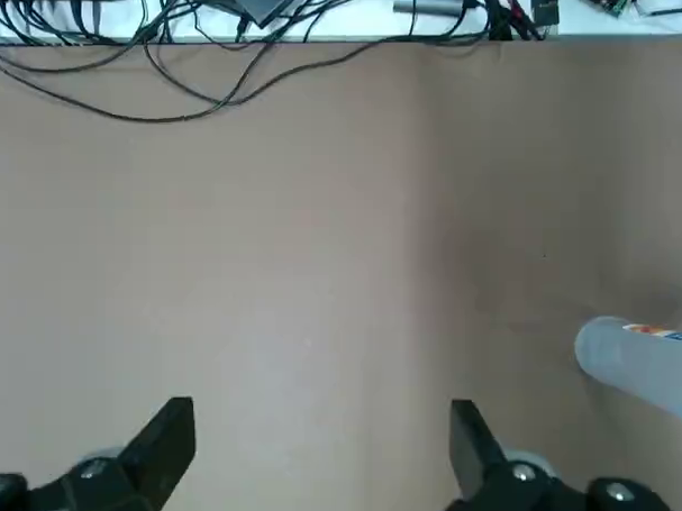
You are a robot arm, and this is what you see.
Operator: In three-dimensional space, how far apart are the point at (x=375, y=453) and the point at (x=370, y=289)?
A) 227 mm B) 119 mm C) 33 mm D) 63 mm
Robot: A)
Operator: Judging by depth only, is the point at (x=472, y=437) nearer to the viewer than the point at (x=370, y=289)?
A) Yes B) No
Robot: A)
Operator: Could you estimate how far the point at (x=398, y=412) is from the camera?
A) 595 mm B) 1044 mm
Robot: A)
Operator: Let me know the depth of the point at (x=90, y=45).
A) 955 mm B) 432 mm C) 642 mm
Robot: C)
Operator: Let me know the depth of the point at (x=320, y=129).
A) 617 mm B) 1053 mm
Robot: A)
